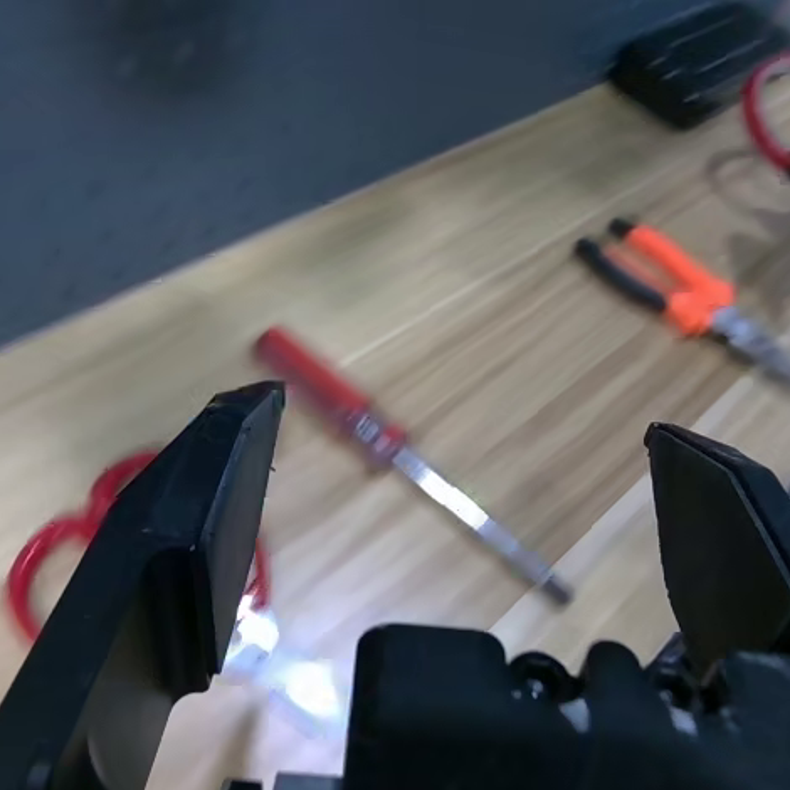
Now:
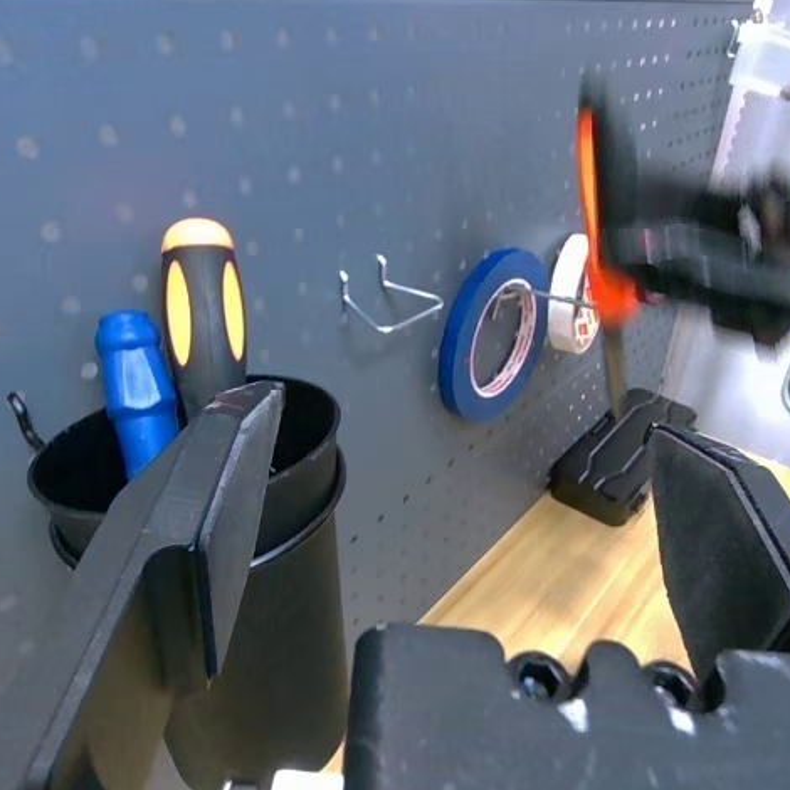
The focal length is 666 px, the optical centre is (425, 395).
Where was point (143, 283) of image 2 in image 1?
out of view
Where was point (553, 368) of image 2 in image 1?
out of view
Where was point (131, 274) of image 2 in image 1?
out of view
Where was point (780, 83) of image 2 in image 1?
out of view
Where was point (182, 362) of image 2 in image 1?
out of view
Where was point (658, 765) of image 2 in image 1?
on the gripper
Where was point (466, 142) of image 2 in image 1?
out of view
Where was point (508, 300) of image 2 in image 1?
out of view
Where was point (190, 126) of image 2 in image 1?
out of view
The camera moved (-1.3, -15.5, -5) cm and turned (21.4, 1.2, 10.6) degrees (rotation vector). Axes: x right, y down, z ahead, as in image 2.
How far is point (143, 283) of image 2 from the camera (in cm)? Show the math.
Match in image 1: out of view, so can't triangulate
Depth ~ 24.2 cm
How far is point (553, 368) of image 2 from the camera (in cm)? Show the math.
Match in image 1: out of view, so can't triangulate
Depth ~ 54.4 cm
